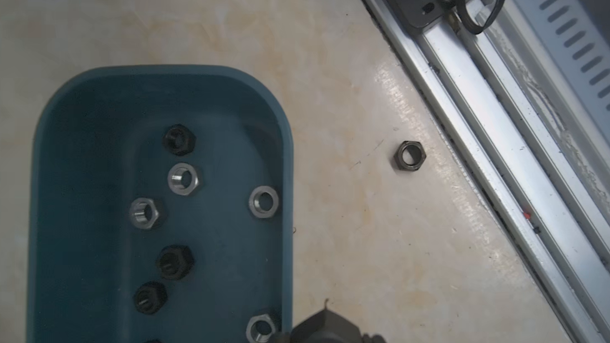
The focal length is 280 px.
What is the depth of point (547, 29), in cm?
21.7
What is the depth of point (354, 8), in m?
0.23
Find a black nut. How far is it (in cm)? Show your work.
Pixel: (176, 259)
Opposite edges: (156, 262), (194, 262)
Span in pixels = 194 - 156 = 38 px
True span ~ 2.9 cm
Depth = focal length * true span / span in pixels = 280 * 2.9 / 38 = 21.4 cm
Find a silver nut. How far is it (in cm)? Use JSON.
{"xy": [176, 177], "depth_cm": 22.4}
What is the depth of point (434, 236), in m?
0.22
